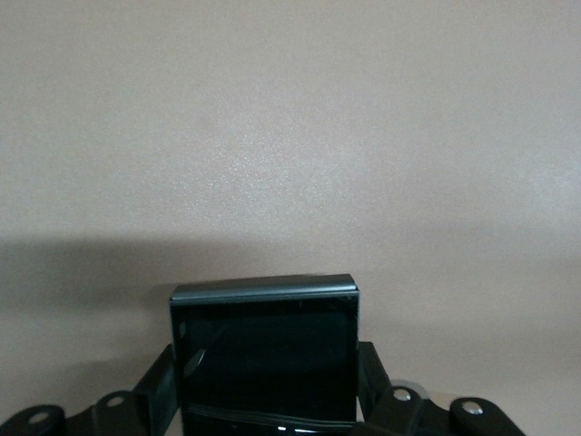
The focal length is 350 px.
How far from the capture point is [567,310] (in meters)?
0.218

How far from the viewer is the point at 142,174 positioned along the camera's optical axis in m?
0.158

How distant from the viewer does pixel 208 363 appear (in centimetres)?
13.3

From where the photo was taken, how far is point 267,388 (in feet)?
0.448

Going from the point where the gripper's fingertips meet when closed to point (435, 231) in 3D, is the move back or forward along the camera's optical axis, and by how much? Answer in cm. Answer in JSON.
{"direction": "forward", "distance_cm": 3.0}

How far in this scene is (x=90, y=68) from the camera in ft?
0.501

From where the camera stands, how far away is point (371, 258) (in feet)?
0.608

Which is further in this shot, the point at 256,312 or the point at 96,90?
the point at 96,90

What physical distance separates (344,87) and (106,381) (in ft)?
0.589

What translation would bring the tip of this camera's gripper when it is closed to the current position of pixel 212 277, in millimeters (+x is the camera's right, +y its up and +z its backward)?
(-28, 36, -2)

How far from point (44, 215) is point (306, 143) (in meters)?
0.122

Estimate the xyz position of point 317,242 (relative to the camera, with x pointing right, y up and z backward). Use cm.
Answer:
(1.2, -1.1, -17.8)

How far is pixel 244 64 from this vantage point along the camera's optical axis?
0.553ft

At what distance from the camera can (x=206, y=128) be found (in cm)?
16.5

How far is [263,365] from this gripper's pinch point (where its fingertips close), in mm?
30

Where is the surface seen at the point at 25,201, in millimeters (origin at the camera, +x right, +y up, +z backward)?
(-113, 9, -147)

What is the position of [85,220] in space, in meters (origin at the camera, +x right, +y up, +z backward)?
(-0.091, 0.001, -0.153)

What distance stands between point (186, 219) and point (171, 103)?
0.054 m

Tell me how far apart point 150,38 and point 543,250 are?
246mm

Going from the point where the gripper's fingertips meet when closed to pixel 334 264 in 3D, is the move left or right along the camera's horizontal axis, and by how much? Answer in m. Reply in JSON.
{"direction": "right", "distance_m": 0.031}

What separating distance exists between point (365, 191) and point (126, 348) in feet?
0.449

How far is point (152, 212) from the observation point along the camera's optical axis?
159 millimetres

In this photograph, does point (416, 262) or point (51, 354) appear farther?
point (416, 262)

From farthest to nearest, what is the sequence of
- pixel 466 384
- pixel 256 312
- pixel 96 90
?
pixel 466 384
pixel 96 90
pixel 256 312

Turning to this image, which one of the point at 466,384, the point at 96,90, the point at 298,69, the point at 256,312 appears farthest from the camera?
the point at 466,384

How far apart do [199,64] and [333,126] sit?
0.233 feet

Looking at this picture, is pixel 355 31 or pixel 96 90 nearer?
pixel 96 90
